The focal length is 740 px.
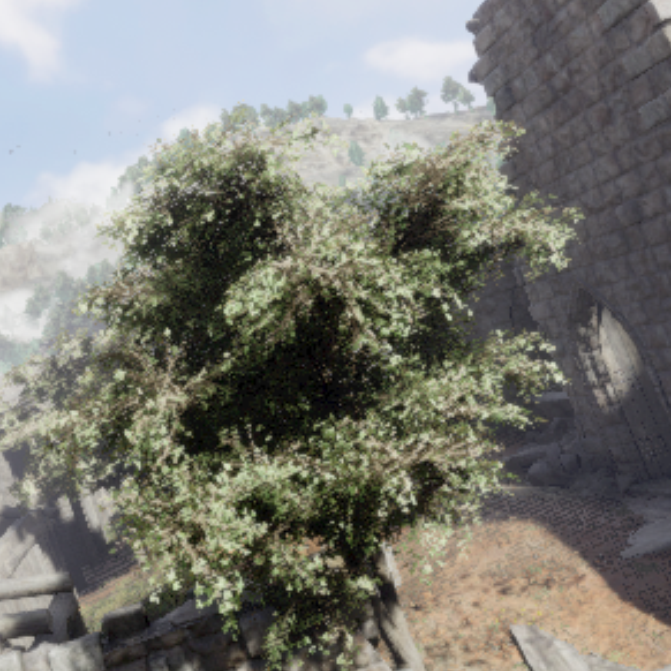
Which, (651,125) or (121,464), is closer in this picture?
(651,125)

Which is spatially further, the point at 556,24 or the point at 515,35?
the point at 515,35

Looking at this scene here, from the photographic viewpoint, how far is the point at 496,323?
22.0m

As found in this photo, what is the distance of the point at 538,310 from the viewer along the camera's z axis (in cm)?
1670

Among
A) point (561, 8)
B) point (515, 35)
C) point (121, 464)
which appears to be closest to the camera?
point (561, 8)

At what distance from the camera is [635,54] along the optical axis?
38.8 feet

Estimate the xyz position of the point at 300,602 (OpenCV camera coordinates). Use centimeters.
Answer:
(-43, 273, 779)

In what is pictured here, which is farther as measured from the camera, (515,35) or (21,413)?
(21,413)

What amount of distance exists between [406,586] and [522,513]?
2880mm

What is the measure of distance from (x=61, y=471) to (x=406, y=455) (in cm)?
1697

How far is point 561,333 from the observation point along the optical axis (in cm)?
1630

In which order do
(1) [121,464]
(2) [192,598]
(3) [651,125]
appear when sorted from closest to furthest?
(2) [192,598] → (3) [651,125] → (1) [121,464]

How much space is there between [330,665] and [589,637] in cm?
440

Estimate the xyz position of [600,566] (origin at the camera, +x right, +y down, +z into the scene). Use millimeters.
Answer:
(3843, 3479, 12469)

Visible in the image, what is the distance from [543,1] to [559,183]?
3.24 meters

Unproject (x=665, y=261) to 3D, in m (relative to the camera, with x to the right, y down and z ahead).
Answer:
(5.04, -1.22, 12.95)

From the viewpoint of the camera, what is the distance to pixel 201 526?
5925mm

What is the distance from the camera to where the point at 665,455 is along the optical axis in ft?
52.0

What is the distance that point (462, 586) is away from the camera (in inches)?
476

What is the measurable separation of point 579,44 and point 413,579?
933cm

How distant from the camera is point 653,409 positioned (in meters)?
15.9

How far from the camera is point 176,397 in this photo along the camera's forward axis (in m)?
7.17

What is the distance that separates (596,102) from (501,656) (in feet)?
28.4
